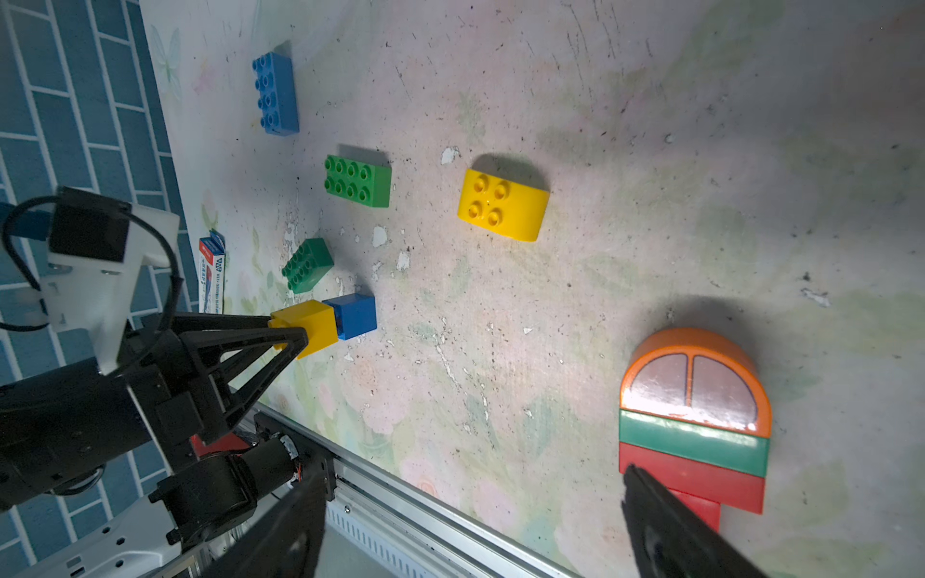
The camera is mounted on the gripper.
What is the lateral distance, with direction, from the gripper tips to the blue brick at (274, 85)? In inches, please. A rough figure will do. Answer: left by 8 inches
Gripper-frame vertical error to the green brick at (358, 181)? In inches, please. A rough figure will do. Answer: up by 2 inches
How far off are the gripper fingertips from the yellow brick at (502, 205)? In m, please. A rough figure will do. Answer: 0.16 meters
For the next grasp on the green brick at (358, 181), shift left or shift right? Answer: left
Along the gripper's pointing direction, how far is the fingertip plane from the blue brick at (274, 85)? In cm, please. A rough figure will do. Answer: 31 centimeters
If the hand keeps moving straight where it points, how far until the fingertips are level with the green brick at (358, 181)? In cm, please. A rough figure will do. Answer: 23 centimeters
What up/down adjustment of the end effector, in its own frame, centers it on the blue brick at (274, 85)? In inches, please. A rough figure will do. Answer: up by 5 inches
